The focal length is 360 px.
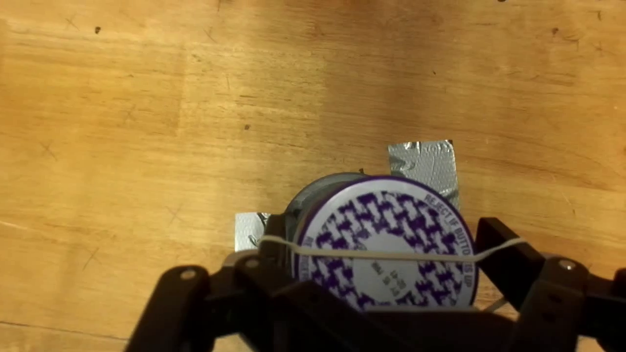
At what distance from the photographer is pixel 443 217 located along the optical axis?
0.126 meters

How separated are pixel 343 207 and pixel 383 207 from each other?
14 mm

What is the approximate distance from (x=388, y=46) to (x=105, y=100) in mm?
220

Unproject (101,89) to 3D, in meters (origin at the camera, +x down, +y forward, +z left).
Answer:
(-0.068, 0.274, 0.163)

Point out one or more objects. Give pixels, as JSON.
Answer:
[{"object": "pale rubber band", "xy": [381, 254]}]

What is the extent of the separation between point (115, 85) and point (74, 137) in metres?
0.049

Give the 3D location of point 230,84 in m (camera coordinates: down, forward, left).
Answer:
(-0.072, 0.275, 0.065)

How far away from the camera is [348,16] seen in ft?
0.918

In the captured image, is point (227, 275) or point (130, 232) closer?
point (227, 275)

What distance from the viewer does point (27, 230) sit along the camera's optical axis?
0.269 m

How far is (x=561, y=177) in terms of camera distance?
0.266m

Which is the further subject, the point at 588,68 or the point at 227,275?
the point at 588,68

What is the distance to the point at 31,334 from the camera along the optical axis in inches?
10.33

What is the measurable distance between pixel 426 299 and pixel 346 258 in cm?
3.1

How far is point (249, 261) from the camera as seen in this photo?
4.52 inches

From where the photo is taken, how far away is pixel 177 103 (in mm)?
273

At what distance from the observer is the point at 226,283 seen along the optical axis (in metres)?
0.113
